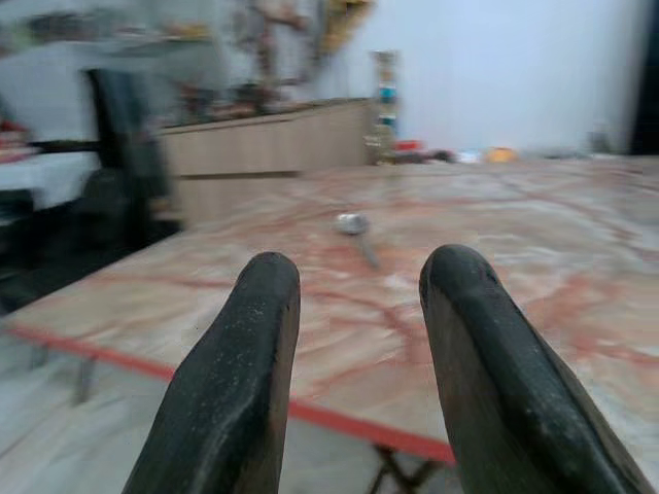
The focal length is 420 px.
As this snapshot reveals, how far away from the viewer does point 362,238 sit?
2.008 ft

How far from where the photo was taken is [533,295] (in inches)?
16.39

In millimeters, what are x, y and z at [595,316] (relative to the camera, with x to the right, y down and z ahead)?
(234, 63, 372)

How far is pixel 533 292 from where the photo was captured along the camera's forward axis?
1.380 ft

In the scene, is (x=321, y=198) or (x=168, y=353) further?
(x=321, y=198)

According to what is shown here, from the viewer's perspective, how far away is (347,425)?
11.56 inches

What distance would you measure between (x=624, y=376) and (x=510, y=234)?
11.81 inches

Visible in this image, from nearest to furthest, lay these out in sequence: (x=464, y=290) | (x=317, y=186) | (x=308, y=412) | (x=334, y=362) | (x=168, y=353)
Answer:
(x=464, y=290) < (x=308, y=412) < (x=334, y=362) < (x=168, y=353) < (x=317, y=186)

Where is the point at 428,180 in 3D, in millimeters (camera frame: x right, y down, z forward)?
(215, -149, 948)

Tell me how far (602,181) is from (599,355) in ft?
2.102

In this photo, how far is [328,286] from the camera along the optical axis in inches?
18.88

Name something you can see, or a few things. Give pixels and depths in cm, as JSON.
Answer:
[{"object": "spoon", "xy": [354, 223], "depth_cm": 64.3}]

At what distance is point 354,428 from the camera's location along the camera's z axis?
0.292 m

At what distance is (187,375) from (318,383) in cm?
27.7

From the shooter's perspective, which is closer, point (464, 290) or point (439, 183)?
point (464, 290)

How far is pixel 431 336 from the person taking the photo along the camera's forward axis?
10.1 centimetres

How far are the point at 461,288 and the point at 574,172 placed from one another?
965mm

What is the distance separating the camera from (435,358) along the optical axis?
9.9 centimetres
